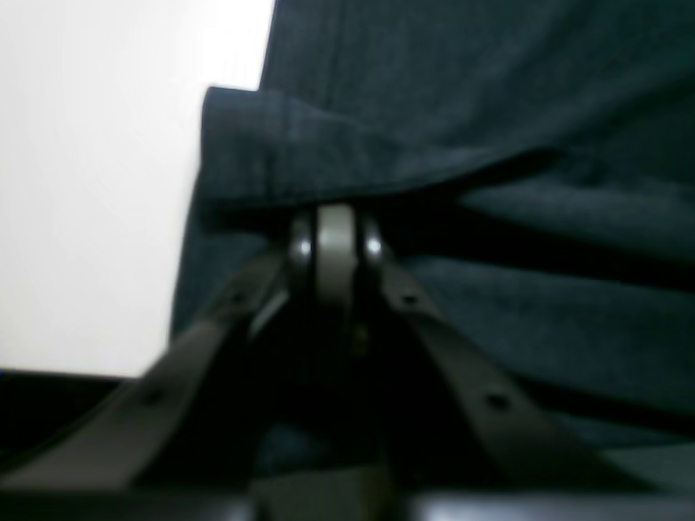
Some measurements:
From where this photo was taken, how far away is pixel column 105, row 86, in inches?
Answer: 5.1
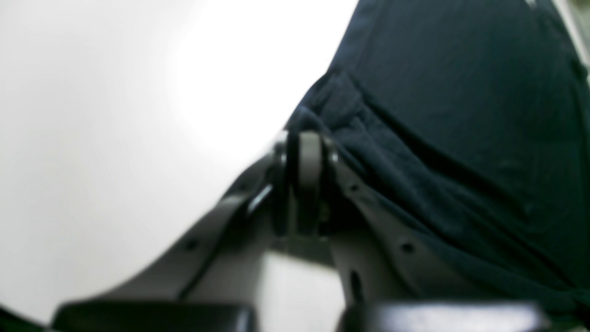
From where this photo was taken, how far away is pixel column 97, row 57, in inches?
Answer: 4.8
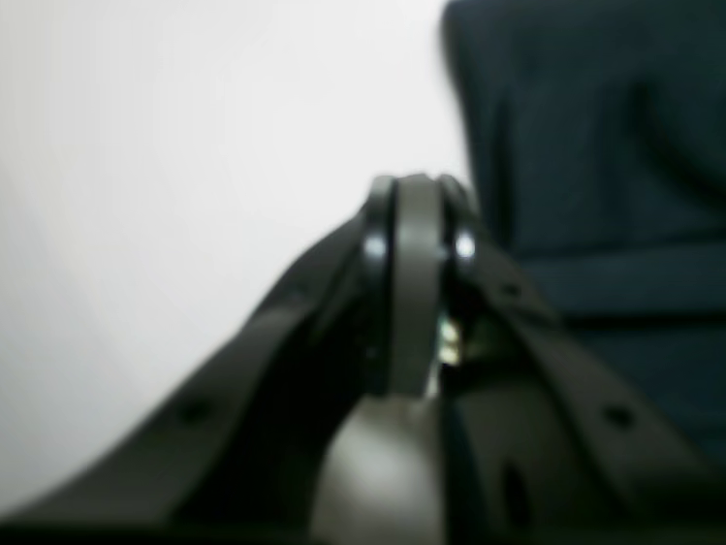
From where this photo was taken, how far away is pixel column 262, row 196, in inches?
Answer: 6.7
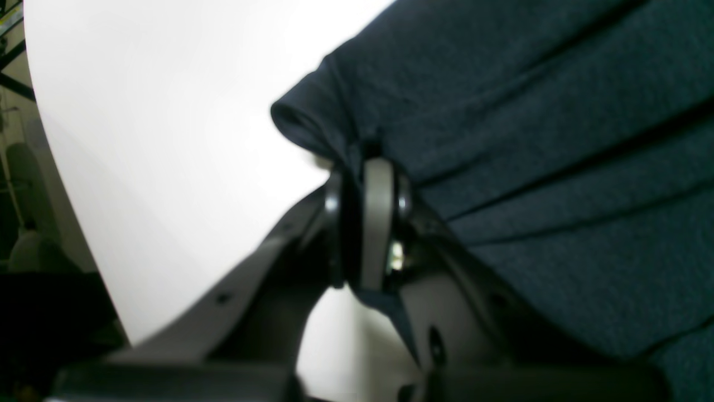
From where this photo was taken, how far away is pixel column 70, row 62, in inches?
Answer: 7.6
